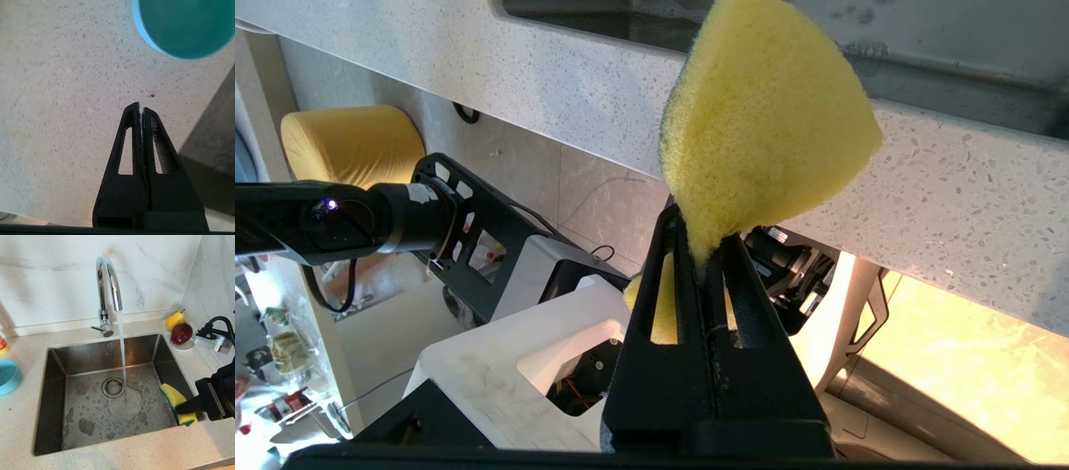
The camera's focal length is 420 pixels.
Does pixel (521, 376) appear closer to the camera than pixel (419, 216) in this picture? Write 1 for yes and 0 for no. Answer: 1
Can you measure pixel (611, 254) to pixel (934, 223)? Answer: 1439 millimeters
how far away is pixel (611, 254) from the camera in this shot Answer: 1655 millimeters
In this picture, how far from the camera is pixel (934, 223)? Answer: 259 millimeters
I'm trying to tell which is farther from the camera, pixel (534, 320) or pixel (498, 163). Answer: pixel (498, 163)
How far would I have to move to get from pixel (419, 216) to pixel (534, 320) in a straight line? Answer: 269 millimeters
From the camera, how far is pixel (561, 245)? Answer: 508 millimeters
